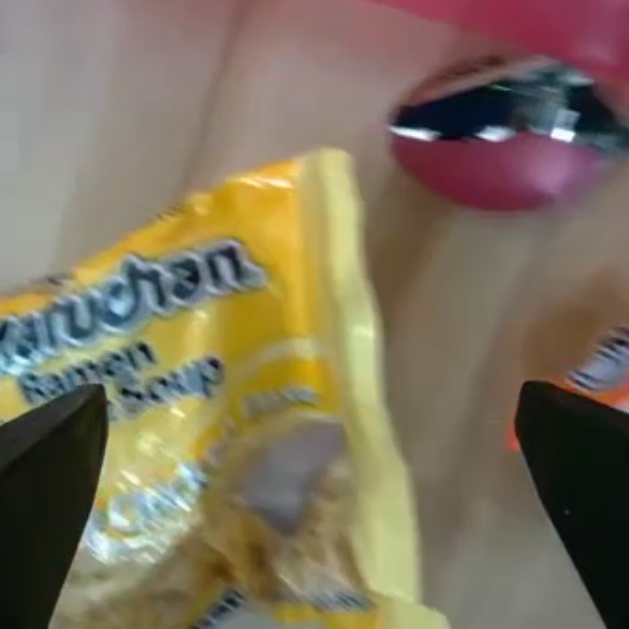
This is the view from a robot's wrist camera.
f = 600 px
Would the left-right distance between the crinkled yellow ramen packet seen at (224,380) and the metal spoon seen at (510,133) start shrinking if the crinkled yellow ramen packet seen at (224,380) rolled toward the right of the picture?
yes
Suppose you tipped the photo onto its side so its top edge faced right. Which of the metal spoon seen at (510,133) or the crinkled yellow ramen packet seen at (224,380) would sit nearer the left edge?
the crinkled yellow ramen packet
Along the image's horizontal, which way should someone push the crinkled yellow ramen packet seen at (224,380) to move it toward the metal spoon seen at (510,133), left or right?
right
